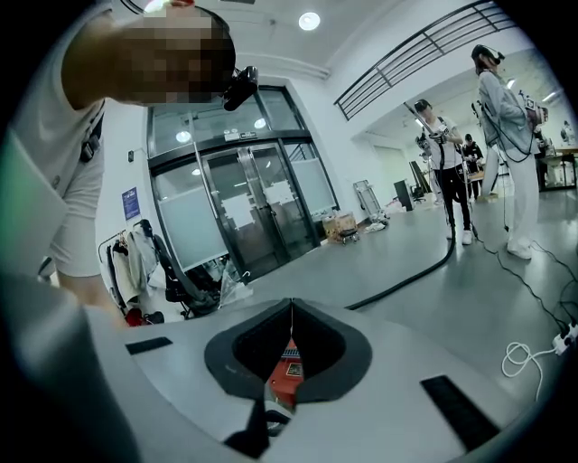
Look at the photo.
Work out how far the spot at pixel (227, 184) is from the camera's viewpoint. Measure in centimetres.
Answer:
About 230.6 cm from the camera.
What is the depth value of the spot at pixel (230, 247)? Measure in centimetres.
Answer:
Roughly 222.9 cm from the viewpoint.
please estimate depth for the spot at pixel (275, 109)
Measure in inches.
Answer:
The depth is 113.7 in.
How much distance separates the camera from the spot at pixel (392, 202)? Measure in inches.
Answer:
It's roughly 159.1 in from the lens.
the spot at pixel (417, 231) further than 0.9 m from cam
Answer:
yes
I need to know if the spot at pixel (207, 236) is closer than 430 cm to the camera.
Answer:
yes
